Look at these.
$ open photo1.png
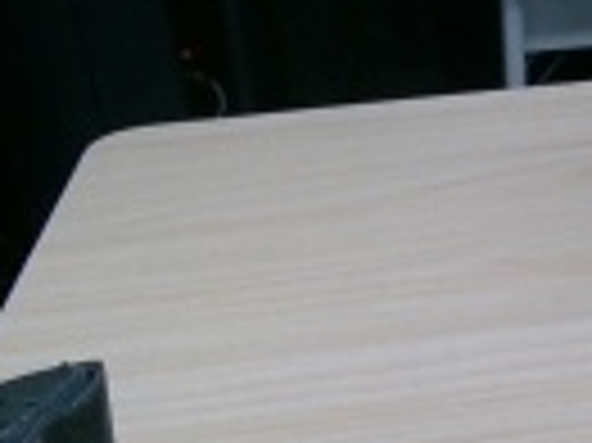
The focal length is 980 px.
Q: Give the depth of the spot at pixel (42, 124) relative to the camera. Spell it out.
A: One thousand six hundred seventy-four millimetres.
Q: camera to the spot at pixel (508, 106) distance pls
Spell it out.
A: Four hundred eighty-two millimetres.
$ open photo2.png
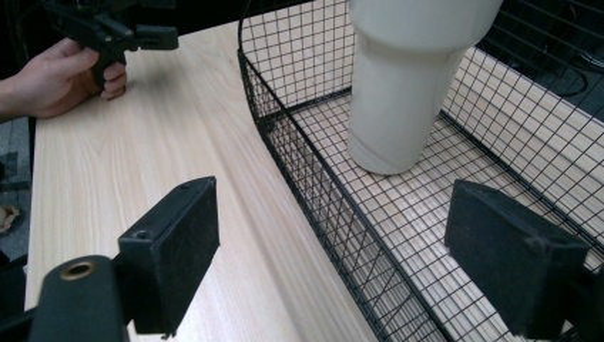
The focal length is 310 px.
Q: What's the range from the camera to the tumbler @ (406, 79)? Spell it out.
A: Two hundred twenty-two millimetres.
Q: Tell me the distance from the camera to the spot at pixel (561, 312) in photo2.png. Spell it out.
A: Sixty-five millimetres.
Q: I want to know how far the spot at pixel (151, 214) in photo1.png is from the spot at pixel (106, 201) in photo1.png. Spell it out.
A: Thirty millimetres.
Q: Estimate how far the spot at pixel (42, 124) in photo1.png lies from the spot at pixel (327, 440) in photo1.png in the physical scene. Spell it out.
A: One thousand four hundred seventy-nine millimetres.
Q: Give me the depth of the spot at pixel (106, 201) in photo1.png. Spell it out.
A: Four hundred forty-three millimetres.
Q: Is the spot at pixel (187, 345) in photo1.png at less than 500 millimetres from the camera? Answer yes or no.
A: Yes.
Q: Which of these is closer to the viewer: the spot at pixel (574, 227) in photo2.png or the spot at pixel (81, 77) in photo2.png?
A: The spot at pixel (574, 227) in photo2.png.
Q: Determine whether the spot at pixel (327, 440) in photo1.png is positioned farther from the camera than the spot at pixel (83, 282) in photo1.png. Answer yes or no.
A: No.
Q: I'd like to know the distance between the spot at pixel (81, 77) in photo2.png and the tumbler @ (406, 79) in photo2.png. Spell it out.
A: Three hundred ninety-nine millimetres.
